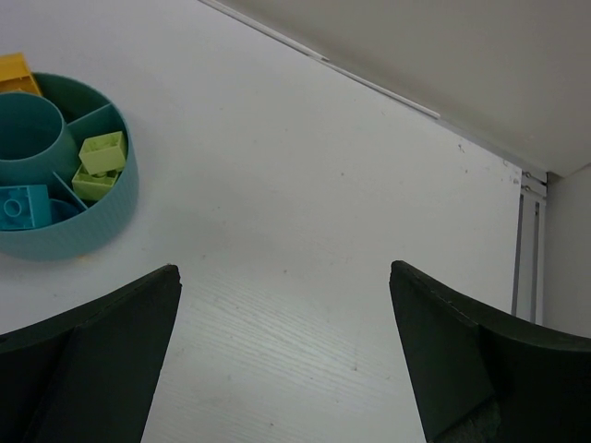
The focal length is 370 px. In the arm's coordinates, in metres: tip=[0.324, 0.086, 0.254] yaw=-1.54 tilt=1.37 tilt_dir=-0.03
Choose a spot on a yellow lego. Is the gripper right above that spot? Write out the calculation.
Yellow lego: pixel (17, 77)
Spot straight below the gripper: (229, 354)
Error right in the image ≈ -0.194 m
Error up in the image ≈ 0.187 m
Image right, in the arm's axes = (cos(yaw), sin(yaw)) = (cos(-1.54), sin(-1.54)) = (0.031, -1.000)
Image up, in the arm's axes = (-sin(yaw), cos(yaw)) = (1.000, 0.031)
Move = error right * image right + error up * image up = -0.194 * (0.031, -1.000) + 0.187 * (1.000, 0.031) = (0.181, 0.200) m
Target = tip + move = (0.324, 0.086) + (0.181, 0.200) = (0.505, 0.286) m
Length of the move = sqrt(0.181^2 + 0.200^2) = 0.270 m
Lined up (within 0.02 m)? 0.270 >= 0.02, so no
